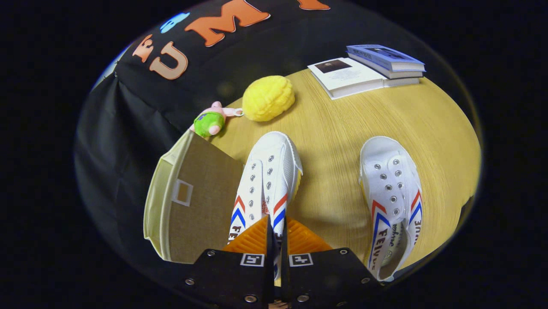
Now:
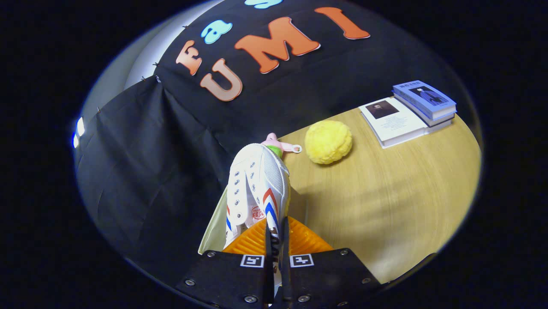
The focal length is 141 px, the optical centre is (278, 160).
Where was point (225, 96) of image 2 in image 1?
[172, 74]
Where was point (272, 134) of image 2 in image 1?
[216, 103]
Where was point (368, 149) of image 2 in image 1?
[314, 102]
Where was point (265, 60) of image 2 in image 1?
[211, 35]
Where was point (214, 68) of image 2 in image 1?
[162, 51]
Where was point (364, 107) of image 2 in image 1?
[314, 65]
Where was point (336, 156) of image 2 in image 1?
[273, 110]
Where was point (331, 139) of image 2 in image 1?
[265, 91]
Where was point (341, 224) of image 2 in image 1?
hidden
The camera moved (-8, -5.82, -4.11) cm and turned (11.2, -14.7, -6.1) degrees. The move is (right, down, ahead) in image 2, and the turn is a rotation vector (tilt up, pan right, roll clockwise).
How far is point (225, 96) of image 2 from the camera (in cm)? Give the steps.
Match in image 1: (172, 74)
Lens distortion: too large to triangulate
Depth by eye ≈ 79.2 cm
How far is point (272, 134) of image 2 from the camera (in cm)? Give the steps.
Match in image 1: (216, 103)
Lens distortion: too large to triangulate
Depth by eye ≈ 74.9 cm
